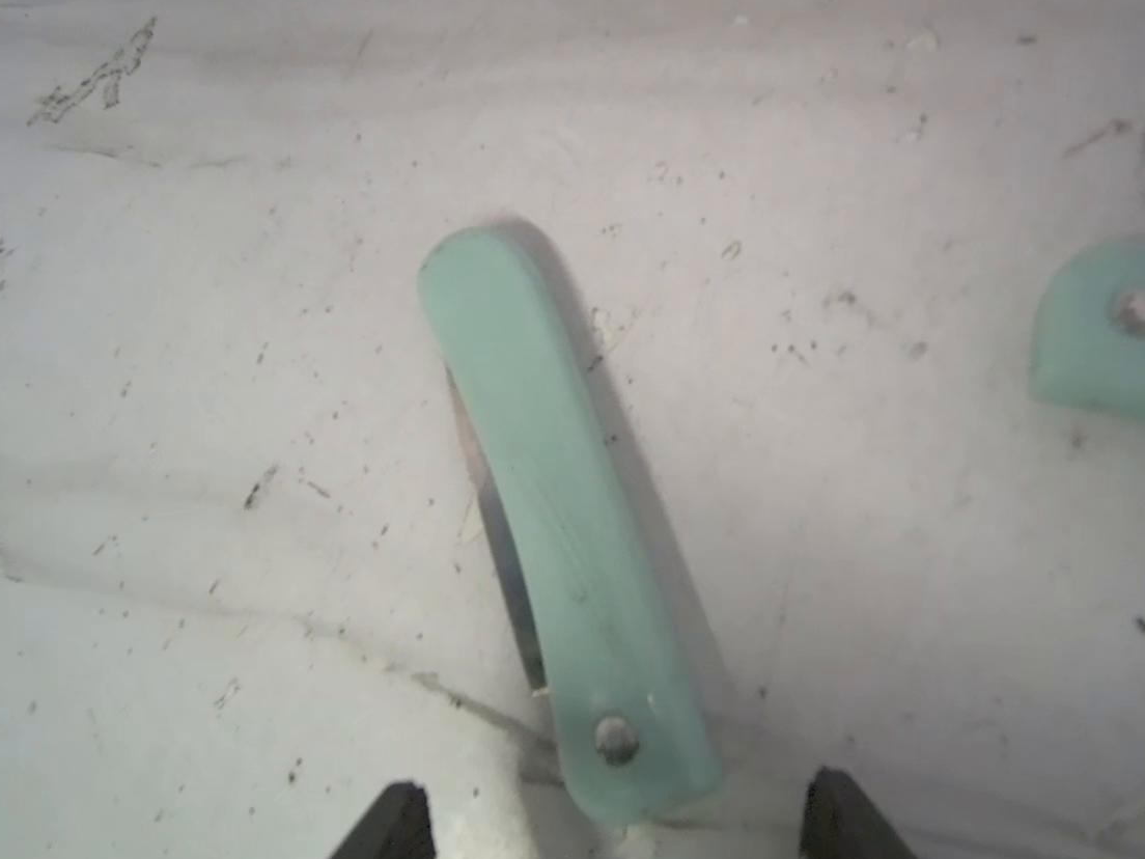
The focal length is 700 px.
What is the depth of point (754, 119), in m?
0.125
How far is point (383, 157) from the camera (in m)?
0.150
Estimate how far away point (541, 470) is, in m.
0.116
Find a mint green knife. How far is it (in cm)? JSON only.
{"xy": [563, 513], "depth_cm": 11.4}
